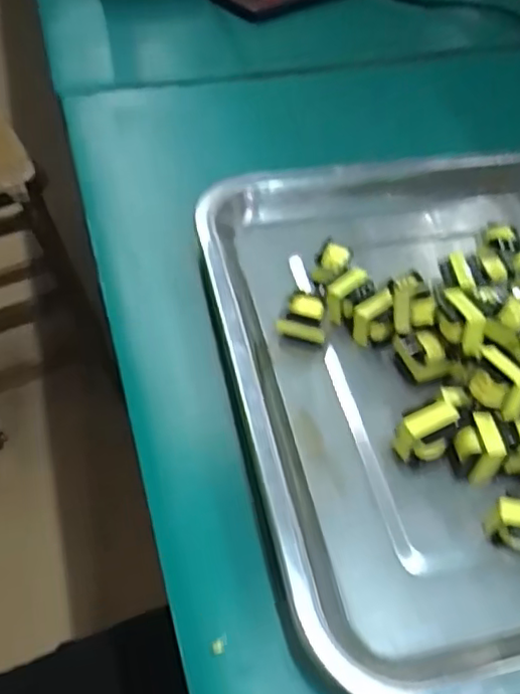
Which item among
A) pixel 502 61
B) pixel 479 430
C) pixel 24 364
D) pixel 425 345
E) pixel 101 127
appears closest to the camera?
pixel 479 430

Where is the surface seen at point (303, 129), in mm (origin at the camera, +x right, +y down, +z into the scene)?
(36, -181, 528)

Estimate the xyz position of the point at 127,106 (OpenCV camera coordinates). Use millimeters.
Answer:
(-92, -167, 444)

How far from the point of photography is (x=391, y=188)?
1.271 feet

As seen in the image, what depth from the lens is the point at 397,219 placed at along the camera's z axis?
0.390 meters

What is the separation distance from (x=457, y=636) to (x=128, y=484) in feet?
3.727

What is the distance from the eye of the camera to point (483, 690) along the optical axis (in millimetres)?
193

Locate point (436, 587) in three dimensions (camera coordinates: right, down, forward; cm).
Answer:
(6.7, 9.2, 23.1)

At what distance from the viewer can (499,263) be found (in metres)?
0.330

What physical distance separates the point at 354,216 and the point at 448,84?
239mm

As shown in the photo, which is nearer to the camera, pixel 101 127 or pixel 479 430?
pixel 479 430

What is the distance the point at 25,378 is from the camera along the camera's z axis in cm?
120.2

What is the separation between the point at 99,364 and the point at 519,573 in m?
1.068

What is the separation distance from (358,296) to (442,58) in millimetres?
332

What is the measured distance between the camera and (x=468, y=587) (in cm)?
23.1

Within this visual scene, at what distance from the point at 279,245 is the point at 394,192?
82mm

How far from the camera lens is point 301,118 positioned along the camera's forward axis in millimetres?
521

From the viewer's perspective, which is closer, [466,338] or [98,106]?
[466,338]

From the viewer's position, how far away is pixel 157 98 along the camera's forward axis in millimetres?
460

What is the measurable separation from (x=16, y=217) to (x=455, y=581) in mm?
1202

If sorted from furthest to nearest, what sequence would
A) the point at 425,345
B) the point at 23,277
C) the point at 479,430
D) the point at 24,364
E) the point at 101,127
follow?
the point at 23,277 → the point at 24,364 → the point at 101,127 → the point at 425,345 → the point at 479,430

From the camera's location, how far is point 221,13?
572 mm

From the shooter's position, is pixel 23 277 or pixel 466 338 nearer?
pixel 466 338
